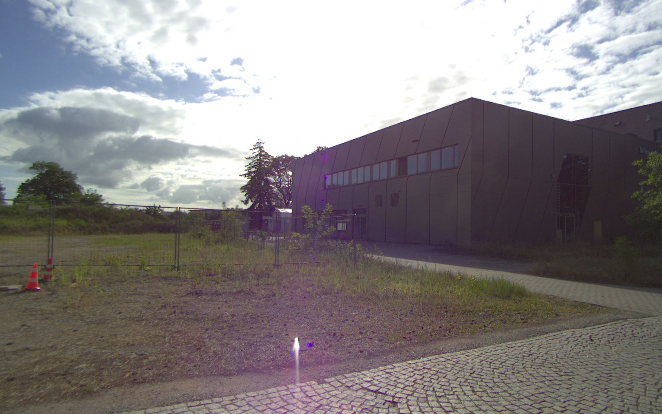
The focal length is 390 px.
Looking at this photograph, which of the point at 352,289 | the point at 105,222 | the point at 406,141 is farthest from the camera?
the point at 105,222

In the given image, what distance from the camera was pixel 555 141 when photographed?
3222 centimetres

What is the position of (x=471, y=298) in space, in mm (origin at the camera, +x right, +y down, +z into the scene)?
(2904, 1809, 8094)

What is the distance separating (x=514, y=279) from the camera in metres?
11.2

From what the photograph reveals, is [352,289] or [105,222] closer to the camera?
[352,289]

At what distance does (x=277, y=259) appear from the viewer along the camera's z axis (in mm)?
13573

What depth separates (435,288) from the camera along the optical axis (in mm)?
9214

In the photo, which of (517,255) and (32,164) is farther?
(32,164)

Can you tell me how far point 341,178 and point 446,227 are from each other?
1559cm

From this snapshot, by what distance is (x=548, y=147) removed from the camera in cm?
3212

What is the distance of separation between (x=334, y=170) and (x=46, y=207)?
4273 cm

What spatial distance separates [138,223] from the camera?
6245cm

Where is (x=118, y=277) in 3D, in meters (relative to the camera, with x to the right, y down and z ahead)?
(-5.09, 1.63, 9.12)

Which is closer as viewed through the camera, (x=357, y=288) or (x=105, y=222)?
(x=357, y=288)

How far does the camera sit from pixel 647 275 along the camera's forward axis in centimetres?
1173

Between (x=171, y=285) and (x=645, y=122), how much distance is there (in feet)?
221

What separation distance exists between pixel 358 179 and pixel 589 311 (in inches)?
1264

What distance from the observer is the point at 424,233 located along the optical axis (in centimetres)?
3057

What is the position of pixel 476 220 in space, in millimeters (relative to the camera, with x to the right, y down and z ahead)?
(10102, 893, 27530)

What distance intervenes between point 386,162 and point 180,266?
26.2 meters

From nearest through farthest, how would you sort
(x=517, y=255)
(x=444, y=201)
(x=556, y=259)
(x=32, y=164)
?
(x=556, y=259) < (x=517, y=255) < (x=444, y=201) < (x=32, y=164)

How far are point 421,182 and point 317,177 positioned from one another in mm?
17508

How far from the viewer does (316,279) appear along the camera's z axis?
10.1 m
